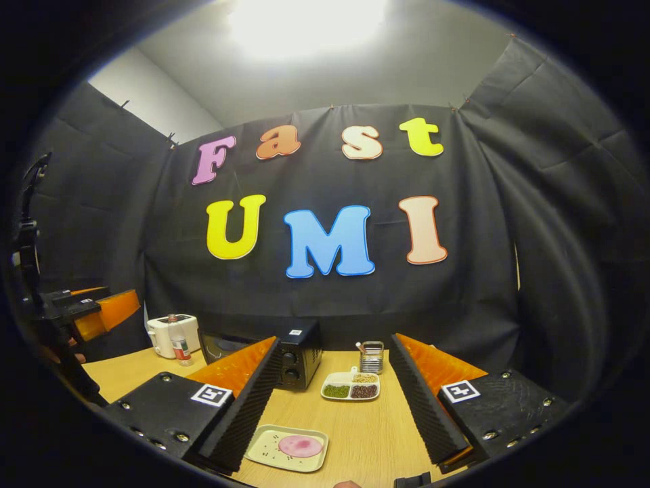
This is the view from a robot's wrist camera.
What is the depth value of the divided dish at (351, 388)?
18 in
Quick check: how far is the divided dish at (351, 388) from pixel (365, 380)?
2 in
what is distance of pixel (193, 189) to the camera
39 in
